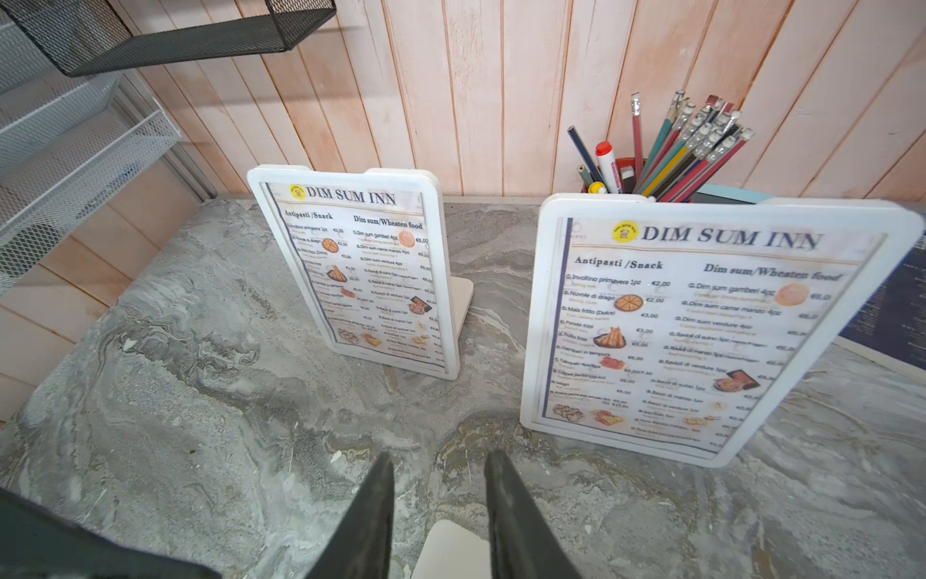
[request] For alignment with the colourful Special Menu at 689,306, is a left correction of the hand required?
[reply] Nope.
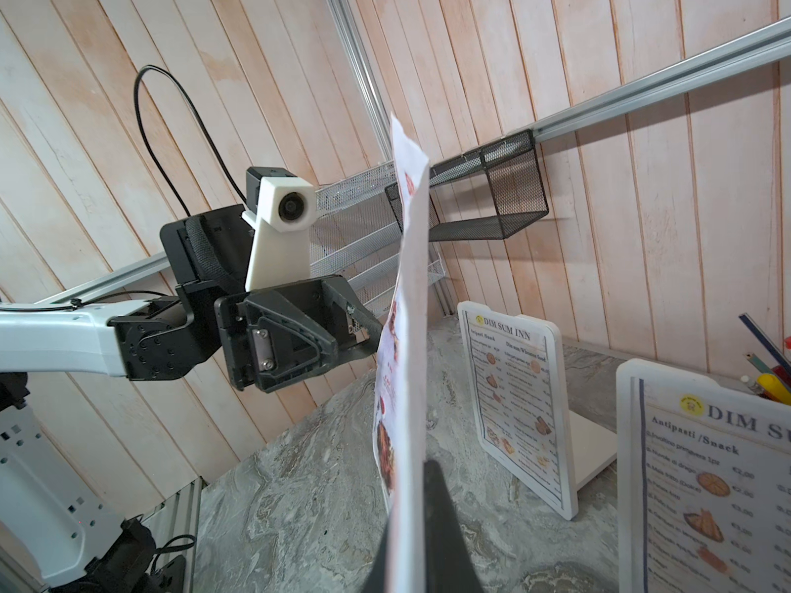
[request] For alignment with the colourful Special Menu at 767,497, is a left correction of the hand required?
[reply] Nope.
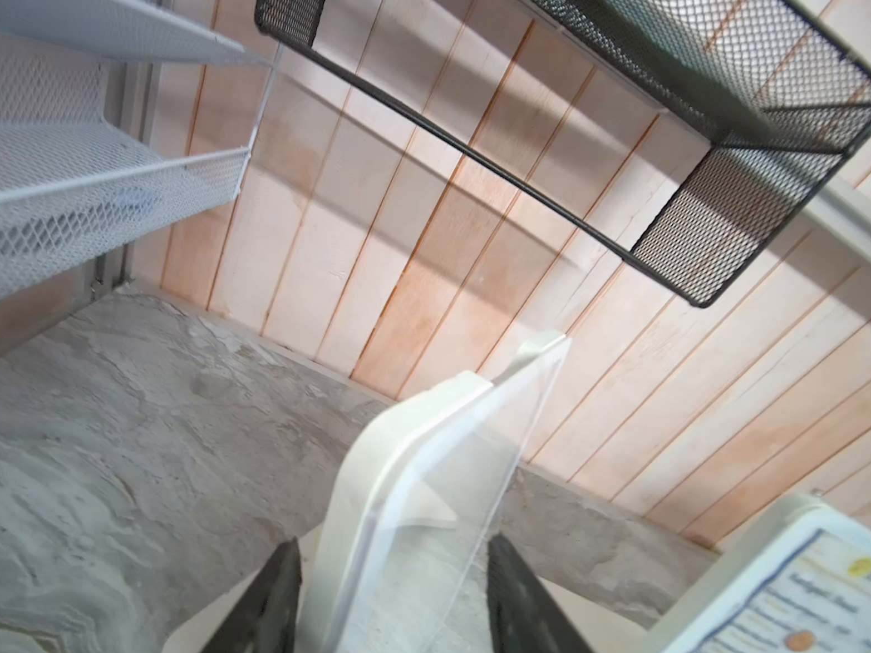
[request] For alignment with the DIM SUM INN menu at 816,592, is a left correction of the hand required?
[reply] Nope.
